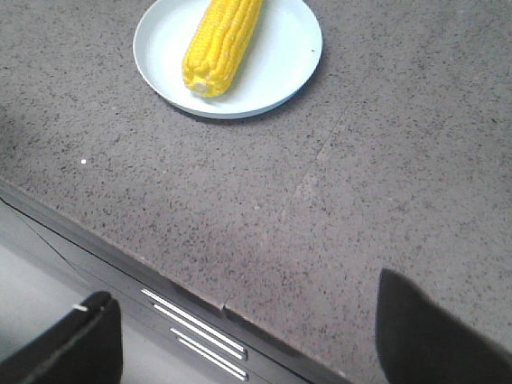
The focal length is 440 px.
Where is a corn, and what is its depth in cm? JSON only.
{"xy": [214, 55], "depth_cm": 38.9}
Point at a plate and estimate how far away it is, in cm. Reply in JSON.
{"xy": [284, 51], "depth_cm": 45.3}
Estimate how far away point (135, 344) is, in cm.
115.2
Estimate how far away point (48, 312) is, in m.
1.179
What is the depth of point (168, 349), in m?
1.146
